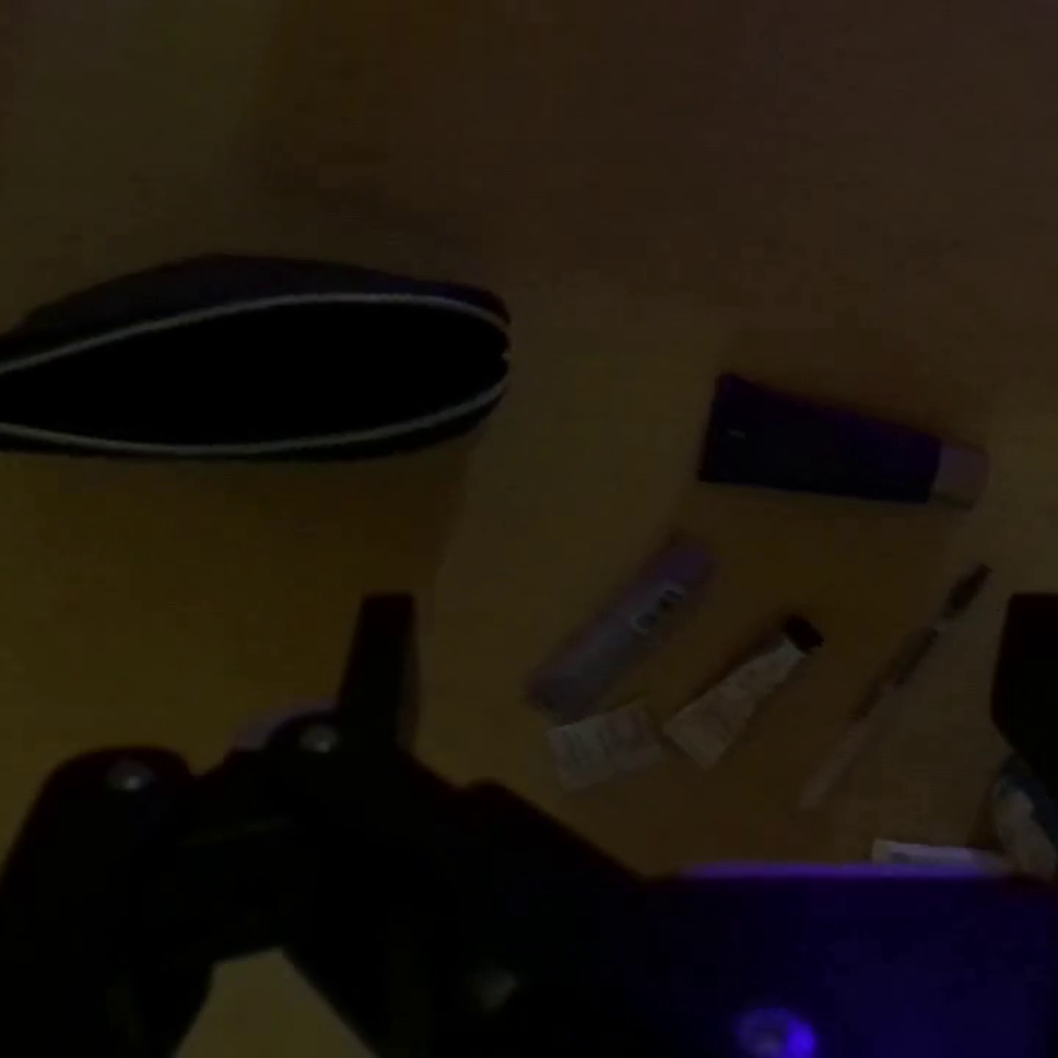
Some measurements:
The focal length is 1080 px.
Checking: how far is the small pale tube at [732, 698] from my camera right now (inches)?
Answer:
19.4
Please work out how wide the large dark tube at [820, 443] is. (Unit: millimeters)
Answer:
39
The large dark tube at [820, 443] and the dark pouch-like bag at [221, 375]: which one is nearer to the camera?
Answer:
dark pouch-like bag
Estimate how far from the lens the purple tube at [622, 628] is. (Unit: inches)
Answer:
19.0
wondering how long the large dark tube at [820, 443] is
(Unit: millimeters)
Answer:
121
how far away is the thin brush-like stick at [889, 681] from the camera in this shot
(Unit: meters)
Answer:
0.502
